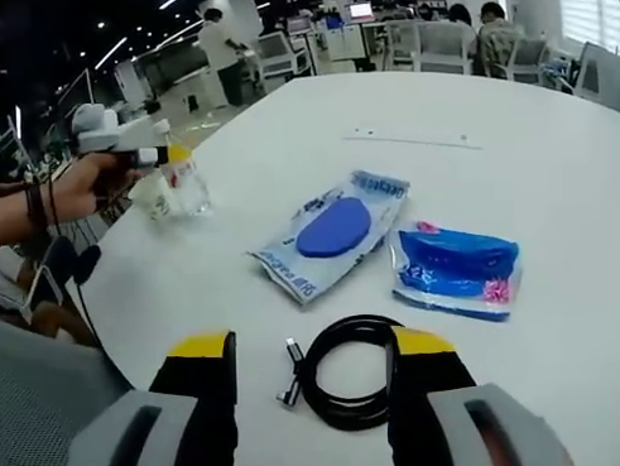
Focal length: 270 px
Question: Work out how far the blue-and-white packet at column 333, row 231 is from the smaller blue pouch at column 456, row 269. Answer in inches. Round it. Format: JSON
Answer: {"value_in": 6}

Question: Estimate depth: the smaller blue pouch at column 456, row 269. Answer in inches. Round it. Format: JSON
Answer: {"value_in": 10}

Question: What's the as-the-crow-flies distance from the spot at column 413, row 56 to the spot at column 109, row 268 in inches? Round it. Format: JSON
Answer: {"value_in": 99}

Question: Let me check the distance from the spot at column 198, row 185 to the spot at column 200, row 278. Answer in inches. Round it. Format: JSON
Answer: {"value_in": 6}

